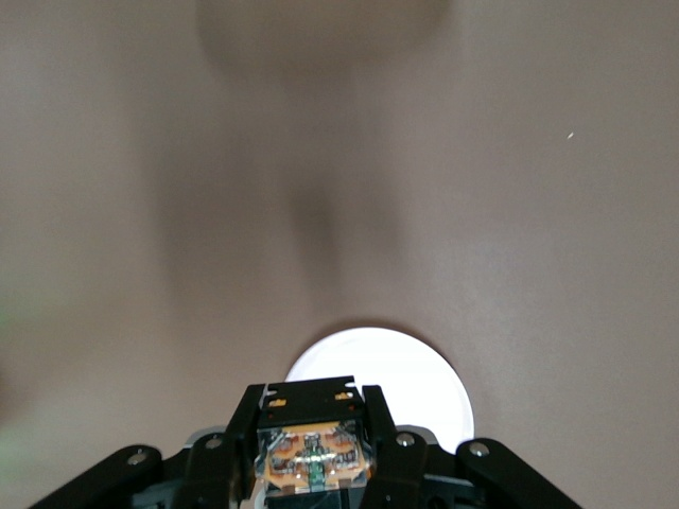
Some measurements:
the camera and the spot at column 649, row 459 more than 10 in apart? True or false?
true
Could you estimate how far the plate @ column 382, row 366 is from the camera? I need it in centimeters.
39.5 cm
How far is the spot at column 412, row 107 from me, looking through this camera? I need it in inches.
15.3 in
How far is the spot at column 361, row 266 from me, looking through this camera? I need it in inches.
15.8 in
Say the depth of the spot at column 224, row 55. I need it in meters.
0.418 m
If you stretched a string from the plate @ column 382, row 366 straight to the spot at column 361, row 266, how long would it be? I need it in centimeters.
9.8 cm
